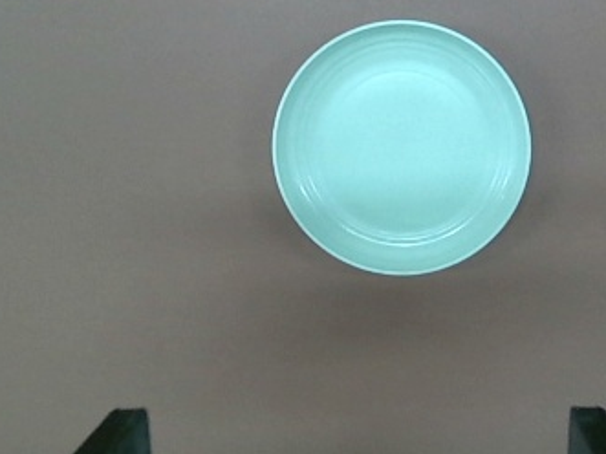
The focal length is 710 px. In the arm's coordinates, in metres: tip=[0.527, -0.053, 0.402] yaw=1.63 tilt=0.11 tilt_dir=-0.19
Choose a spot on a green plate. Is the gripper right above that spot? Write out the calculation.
Green plate: at (403, 132)
Where the gripper would land: (407, 133)
Gap right in the picture ~ -0.003 m
Gap up in the picture ~ 0.001 m
Picture right, in the arm's axes = (cos(yaw), sin(yaw)) = (cos(1.63), sin(1.63)) = (-0.059, 0.998)
Picture up, in the arm's axes = (-sin(yaw), cos(yaw)) = (-0.998, -0.059)
Move = gap right * picture right + gap up * picture up = -0.003 * (-0.059, 0.998) + 0.001 * (-0.998, -0.059) = (-0.001, -0.003) m
Goal = tip + move = (0.527, -0.053) + (-0.001, -0.003) = (0.526, -0.056) m
Length of the move = sqrt((-0.001)**2 + (-0.003)**2) = 0.003 m
Lined up (within 0.02 m)? 0.003 < 0.02, so yes
